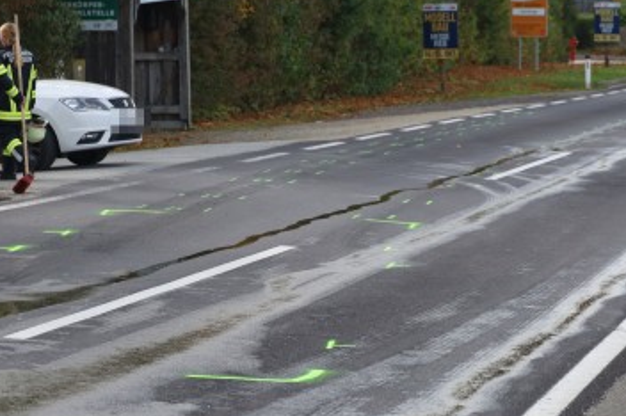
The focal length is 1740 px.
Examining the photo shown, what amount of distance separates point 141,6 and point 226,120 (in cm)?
331

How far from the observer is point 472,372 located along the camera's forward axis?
8936mm

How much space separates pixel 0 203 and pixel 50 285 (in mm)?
5356

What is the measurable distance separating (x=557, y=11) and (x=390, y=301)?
57640 mm

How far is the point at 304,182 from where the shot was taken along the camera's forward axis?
19.3 meters

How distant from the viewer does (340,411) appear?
793 centimetres

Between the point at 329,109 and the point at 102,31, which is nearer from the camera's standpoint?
the point at 102,31

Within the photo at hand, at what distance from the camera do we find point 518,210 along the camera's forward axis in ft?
54.7

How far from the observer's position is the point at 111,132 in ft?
72.3

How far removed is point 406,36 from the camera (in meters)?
45.2

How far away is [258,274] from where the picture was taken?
484 inches

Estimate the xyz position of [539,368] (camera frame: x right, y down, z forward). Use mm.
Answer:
(1176, 835, 9056)

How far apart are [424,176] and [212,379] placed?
38.8ft

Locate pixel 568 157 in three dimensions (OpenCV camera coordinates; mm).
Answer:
(3405, -676, 23330)

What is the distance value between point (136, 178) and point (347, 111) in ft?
59.6

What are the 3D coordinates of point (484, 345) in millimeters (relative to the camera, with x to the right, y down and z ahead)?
(954, 767, 9699)

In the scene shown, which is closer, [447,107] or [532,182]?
[532,182]

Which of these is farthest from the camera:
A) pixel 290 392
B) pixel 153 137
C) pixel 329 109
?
pixel 329 109

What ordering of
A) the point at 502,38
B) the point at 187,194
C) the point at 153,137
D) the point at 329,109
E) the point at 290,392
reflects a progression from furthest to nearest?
the point at 502,38
the point at 329,109
the point at 153,137
the point at 187,194
the point at 290,392

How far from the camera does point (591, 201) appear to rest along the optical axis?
1760cm

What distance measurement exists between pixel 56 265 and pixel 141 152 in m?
13.2

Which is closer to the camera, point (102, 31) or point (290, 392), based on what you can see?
point (290, 392)

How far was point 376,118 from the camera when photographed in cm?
3450
